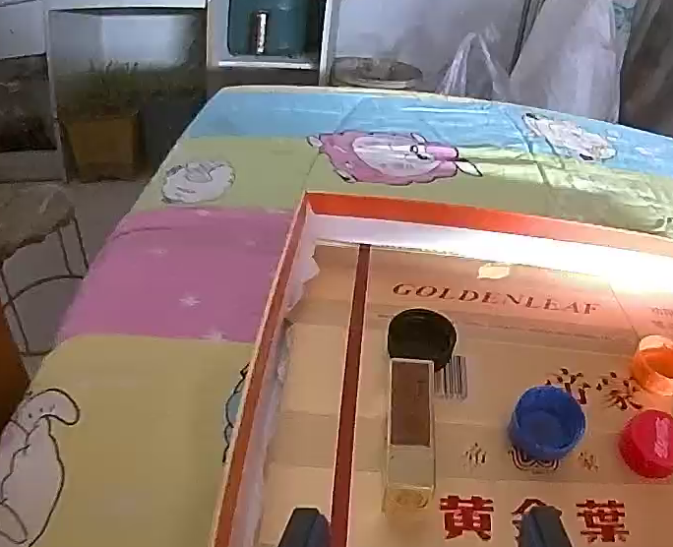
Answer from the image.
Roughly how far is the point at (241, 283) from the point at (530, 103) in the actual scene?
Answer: I get 1336 millimeters.
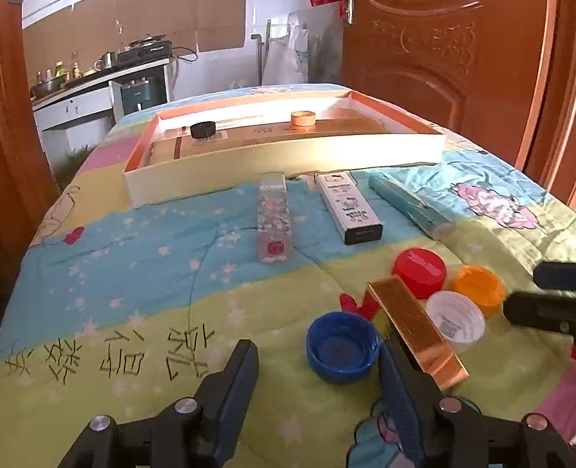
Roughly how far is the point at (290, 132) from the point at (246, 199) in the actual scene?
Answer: I get 140 millimeters.
